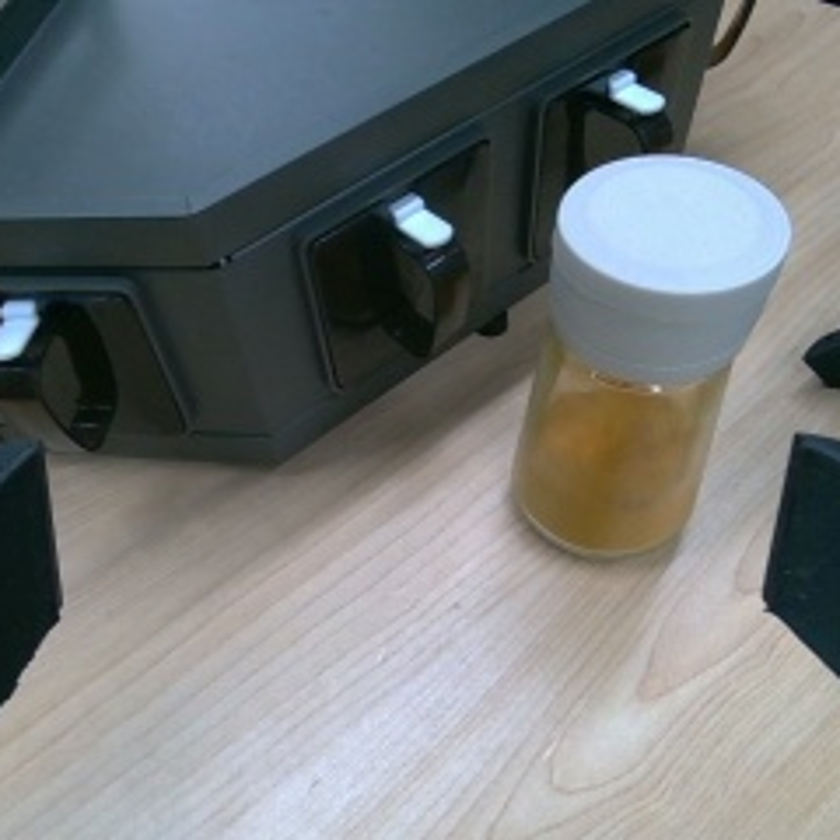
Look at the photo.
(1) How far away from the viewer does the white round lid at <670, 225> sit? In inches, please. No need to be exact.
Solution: 7 inches
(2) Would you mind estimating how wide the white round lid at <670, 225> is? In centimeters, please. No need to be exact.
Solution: 5 centimeters
